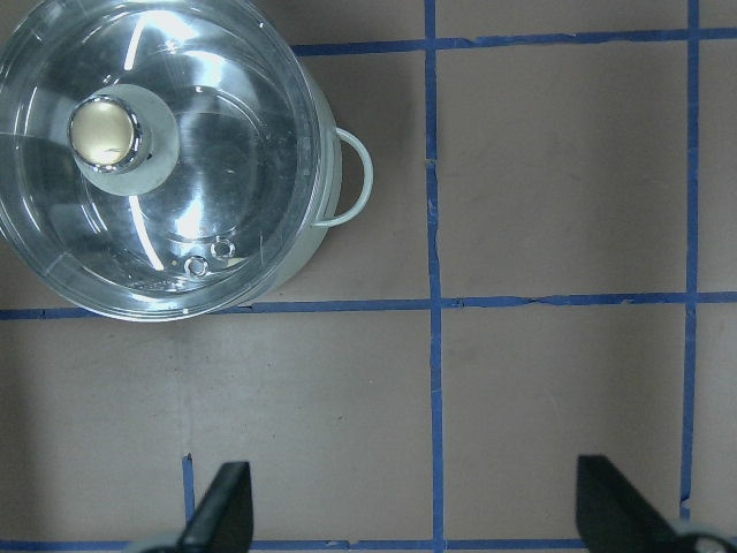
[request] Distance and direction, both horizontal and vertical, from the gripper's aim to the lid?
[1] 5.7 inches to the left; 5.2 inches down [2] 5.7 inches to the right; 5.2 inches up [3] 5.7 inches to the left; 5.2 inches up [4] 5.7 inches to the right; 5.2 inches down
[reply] 3
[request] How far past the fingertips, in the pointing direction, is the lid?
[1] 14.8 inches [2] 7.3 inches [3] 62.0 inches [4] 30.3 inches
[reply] 2
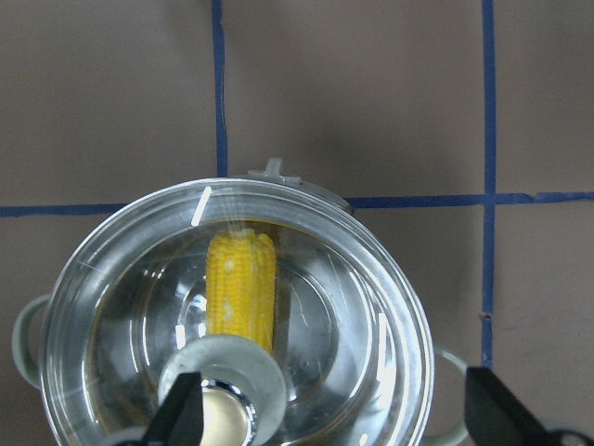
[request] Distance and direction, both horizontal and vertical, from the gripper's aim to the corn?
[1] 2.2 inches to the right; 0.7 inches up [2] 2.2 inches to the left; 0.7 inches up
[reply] 2
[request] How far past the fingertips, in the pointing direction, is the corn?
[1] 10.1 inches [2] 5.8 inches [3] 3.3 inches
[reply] 2
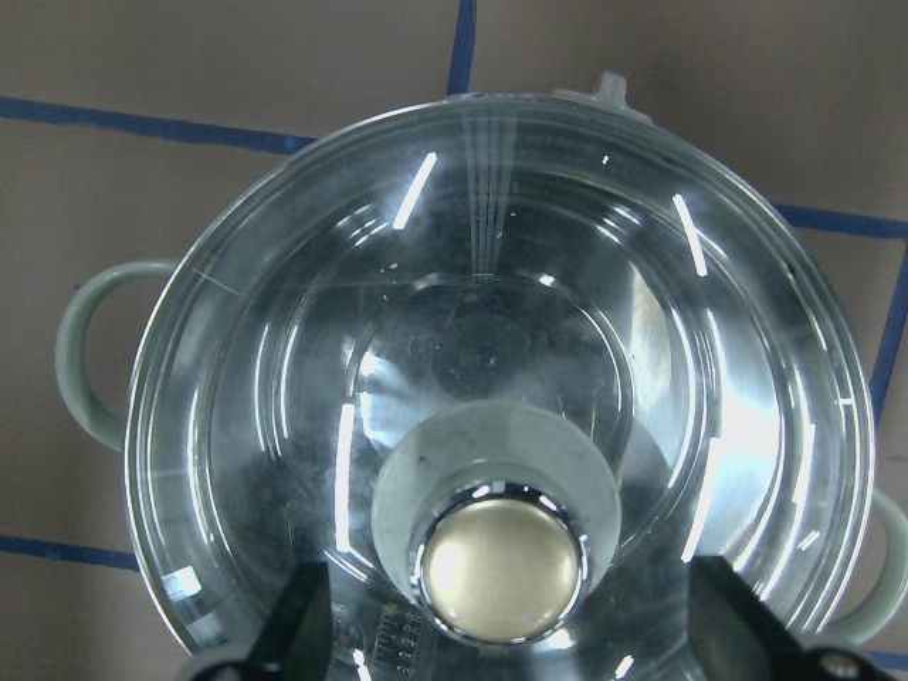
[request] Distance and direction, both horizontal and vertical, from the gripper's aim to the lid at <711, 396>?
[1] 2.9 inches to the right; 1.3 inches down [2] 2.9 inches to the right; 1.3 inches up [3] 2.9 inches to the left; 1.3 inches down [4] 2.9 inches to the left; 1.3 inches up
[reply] 2
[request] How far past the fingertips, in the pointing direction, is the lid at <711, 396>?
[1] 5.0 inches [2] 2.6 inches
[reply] 2
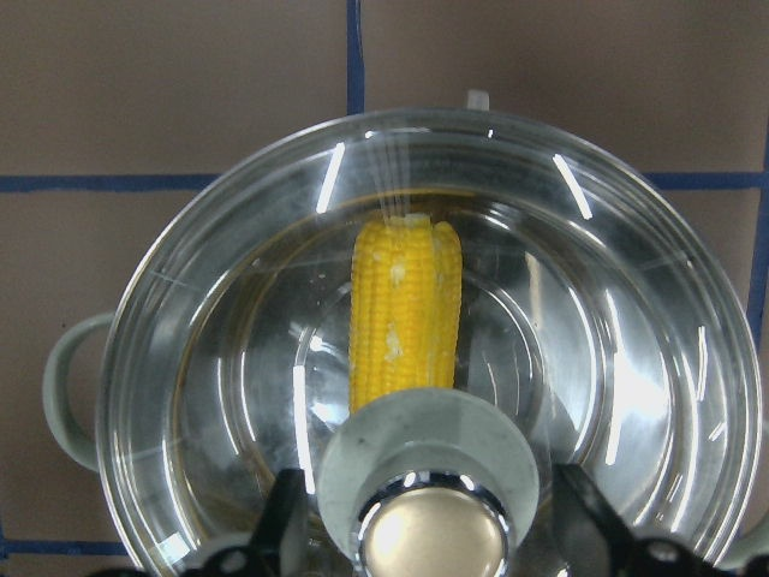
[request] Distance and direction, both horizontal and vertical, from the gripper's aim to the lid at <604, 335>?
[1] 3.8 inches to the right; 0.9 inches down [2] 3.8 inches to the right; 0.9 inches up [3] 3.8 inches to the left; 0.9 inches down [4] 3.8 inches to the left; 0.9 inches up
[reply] 2
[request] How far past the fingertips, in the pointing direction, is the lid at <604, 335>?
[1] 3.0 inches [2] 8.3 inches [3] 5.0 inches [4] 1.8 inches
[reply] 3
